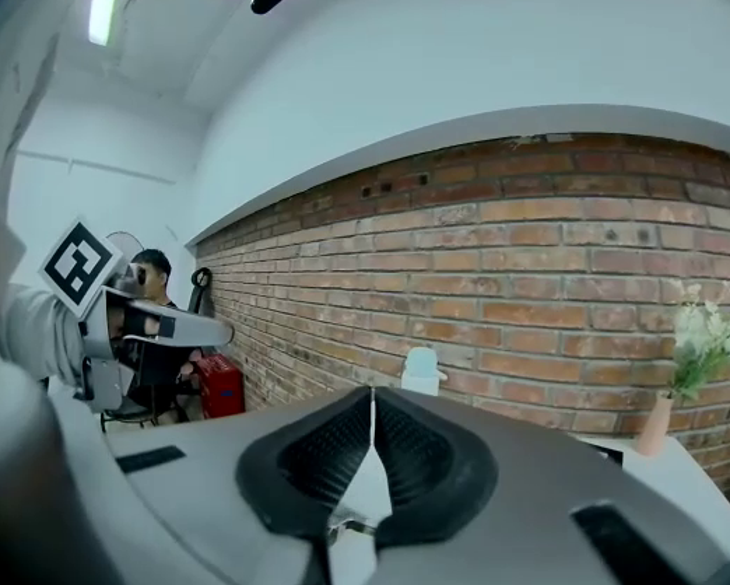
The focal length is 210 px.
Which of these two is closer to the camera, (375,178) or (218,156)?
(375,178)

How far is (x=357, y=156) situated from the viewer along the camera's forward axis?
1.682 feet

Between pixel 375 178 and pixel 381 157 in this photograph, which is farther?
pixel 375 178

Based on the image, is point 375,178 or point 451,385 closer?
point 451,385

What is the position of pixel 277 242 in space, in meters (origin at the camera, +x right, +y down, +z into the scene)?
(-0.409, -0.227, 0.936)

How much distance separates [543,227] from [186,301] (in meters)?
2.796

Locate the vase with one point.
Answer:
(653, 427)

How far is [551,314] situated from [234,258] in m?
1.554

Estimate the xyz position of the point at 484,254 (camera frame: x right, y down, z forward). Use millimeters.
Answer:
(274, -85, 438)

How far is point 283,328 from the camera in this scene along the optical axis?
35.24 inches

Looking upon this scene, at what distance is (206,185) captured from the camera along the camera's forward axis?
4.548 feet

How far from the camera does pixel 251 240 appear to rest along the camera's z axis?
1.109m

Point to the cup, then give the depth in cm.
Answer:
[421,371], 42.5 cm

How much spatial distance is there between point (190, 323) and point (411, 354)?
0.404 metres

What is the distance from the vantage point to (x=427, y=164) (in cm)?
51.4

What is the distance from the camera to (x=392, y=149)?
1.545 feet

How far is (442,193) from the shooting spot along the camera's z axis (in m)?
0.493

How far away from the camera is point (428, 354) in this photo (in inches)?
17.16

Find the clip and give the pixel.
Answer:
(347, 525)

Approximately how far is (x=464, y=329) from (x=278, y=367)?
0.816 meters
